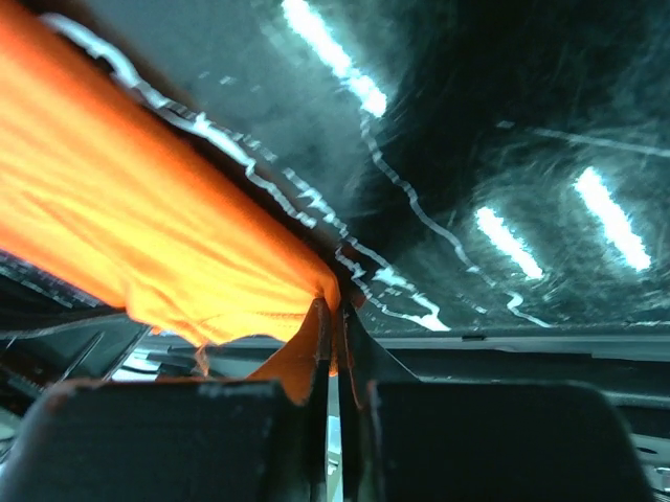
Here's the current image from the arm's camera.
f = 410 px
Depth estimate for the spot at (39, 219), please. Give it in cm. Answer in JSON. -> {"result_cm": 18.1}
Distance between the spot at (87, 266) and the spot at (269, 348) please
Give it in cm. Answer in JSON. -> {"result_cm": 13.4}
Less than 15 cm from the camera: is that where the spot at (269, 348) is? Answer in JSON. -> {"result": false}
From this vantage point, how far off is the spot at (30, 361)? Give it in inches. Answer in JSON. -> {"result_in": 10.4}
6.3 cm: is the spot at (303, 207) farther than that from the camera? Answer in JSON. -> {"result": true}
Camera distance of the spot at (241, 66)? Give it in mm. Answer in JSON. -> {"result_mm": 79}
